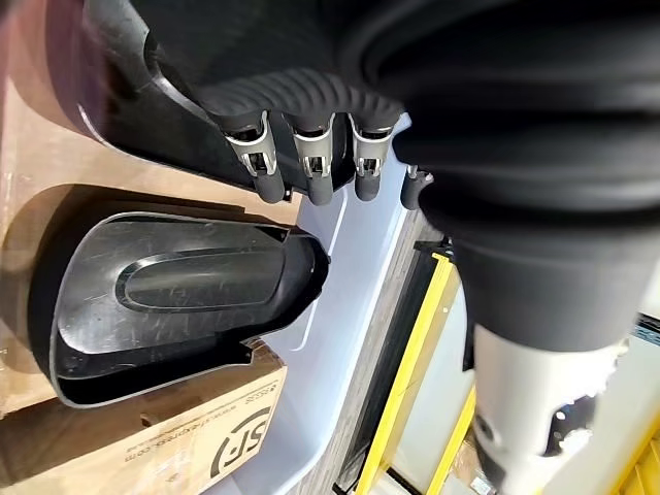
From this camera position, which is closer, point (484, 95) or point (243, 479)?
point (484, 95)

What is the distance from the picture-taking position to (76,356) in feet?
0.707

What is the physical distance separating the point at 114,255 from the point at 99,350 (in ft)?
0.228

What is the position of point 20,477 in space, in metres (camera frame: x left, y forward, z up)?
(0.185, 0.183, -0.124)

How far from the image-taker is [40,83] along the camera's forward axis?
16.5cm

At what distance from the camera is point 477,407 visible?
7.7 cm

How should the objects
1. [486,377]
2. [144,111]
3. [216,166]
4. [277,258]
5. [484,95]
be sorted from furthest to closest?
[277,258], [216,166], [144,111], [486,377], [484,95]

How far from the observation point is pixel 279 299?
0.368m

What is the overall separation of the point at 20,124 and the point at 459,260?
228 millimetres

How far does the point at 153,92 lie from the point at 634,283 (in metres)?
0.251

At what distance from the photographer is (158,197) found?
0.785ft

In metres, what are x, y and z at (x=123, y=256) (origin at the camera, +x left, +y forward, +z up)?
(0.149, 0.225, 0.007)

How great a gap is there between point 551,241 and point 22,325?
271mm

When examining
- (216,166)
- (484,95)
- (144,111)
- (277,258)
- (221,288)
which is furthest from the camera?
(277,258)

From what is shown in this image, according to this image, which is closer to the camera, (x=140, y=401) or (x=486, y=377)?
(x=486, y=377)

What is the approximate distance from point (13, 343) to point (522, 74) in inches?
11.03

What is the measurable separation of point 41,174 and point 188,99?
3.91 inches

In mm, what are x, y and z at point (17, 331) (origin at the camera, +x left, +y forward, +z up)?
(195, 194, -40)

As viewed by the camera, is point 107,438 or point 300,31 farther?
point 107,438

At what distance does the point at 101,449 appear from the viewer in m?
0.219

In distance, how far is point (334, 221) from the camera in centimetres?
39.3

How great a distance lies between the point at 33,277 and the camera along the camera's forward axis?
187mm

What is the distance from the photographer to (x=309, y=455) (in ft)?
1.315
